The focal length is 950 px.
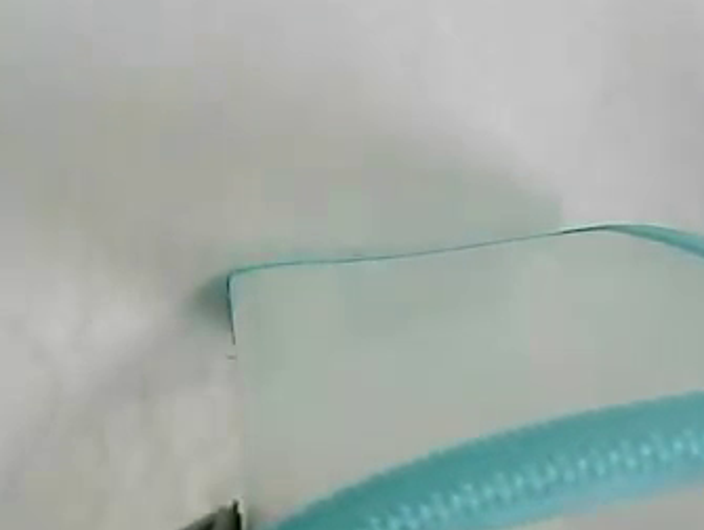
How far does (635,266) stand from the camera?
0.277m

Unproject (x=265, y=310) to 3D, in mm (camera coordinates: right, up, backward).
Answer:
(-24, -12, -260)

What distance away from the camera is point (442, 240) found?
302mm

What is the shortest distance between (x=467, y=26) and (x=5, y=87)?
0.146m

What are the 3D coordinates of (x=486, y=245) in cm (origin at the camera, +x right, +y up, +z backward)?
(4.1, 0.6, -29.8)

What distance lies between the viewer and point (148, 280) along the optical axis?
288 millimetres

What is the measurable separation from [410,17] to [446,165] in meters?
0.048

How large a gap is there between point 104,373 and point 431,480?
17.7 centimetres

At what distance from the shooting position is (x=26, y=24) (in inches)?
11.66

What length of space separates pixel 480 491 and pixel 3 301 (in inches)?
7.80

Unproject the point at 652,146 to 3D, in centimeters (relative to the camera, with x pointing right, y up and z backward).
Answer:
(9.5, 3.7, -31.4)

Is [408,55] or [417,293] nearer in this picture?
[417,293]

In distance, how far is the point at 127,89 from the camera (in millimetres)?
297

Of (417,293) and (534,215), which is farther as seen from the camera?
(534,215)

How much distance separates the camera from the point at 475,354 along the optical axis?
253 mm

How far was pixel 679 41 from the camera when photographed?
1.047 feet

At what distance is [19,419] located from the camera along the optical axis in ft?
0.909

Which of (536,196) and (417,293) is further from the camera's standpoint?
(536,196)

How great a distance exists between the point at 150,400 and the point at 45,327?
0.127 ft

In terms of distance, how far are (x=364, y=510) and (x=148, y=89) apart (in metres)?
0.205

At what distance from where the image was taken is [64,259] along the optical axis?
286 mm
